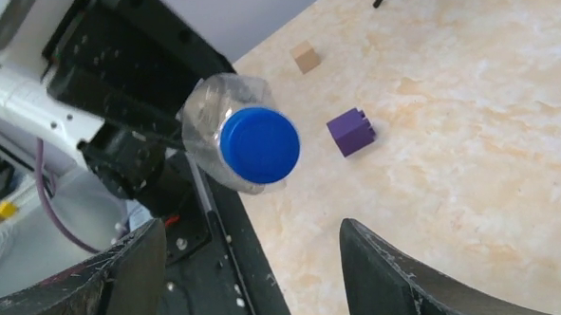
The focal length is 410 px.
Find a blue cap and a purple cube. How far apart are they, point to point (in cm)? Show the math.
Blue cap: pixel (259, 141), depth ~ 15.7 cm
Purple cube: pixel (351, 130), depth ~ 44.3 cm
Difference in the image plane ~ 10.1 cm
Depth difference = 44.3 - 15.7 = 28.6 cm
Straight-line distance = sqrt(difference in the image plane**2 + depth difference**2) = sqrt(10.1**2 + 28.6**2) = 30.3 cm
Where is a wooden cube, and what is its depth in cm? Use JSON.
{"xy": [304, 54], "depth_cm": 59.2}
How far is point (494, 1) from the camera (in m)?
0.496
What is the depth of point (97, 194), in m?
0.698
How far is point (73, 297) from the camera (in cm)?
7.8
